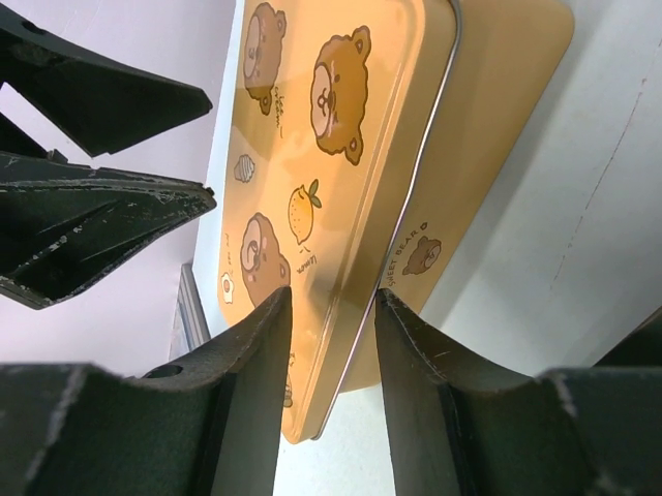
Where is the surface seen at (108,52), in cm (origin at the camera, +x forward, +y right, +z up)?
(45.3, -25.8, 22.5)

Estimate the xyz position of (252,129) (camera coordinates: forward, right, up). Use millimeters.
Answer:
(200, -41, 60)

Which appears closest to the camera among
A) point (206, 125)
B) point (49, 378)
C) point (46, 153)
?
point (49, 378)

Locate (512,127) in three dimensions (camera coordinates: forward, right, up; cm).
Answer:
(14.1, 6.2, 4.3)

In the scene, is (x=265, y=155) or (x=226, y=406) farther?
(x=265, y=155)

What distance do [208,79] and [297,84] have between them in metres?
0.413

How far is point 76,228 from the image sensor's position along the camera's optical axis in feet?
0.559

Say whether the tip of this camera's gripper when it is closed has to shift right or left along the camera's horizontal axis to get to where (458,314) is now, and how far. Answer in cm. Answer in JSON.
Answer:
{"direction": "right", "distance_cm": 5.2}

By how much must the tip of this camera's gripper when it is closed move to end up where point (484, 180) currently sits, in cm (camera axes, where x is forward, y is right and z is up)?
(0.2, 5.7, 4.3)

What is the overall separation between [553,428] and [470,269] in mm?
132

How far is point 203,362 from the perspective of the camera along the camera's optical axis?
0.264 feet

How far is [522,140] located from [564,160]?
18 millimetres

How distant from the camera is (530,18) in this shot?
0.390 ft

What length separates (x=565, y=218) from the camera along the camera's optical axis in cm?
12.8

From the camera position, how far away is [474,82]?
122 mm

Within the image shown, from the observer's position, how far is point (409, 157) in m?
0.127

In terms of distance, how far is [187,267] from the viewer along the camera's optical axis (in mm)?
671

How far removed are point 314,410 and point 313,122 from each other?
0.123 m

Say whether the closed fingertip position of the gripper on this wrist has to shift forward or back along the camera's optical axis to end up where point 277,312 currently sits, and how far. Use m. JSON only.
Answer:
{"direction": "back", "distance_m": 0.032}

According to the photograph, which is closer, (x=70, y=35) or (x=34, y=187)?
(x=34, y=187)

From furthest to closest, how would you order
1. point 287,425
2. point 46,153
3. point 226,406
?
point 46,153 > point 287,425 > point 226,406

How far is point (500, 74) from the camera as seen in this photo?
0.125 metres

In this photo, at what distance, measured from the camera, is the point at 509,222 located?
14.6cm

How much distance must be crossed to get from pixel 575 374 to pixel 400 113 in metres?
0.097

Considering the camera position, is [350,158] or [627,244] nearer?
[627,244]

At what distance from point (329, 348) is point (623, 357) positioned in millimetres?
96

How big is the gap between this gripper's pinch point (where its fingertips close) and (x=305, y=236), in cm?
2.9
